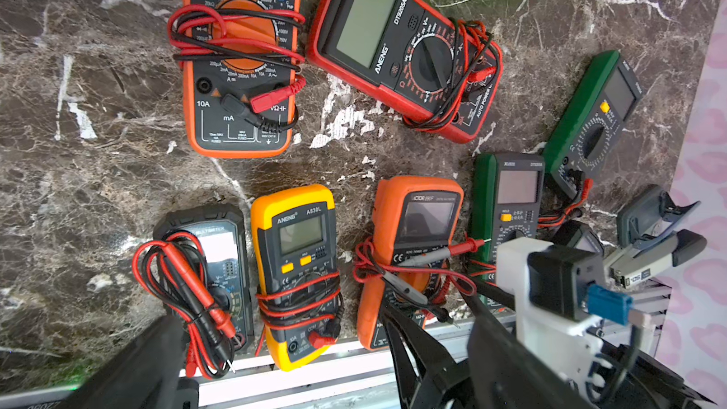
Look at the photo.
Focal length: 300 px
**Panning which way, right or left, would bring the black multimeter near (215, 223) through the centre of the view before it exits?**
left

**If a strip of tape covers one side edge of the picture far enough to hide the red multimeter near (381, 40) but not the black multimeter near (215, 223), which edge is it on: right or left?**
right

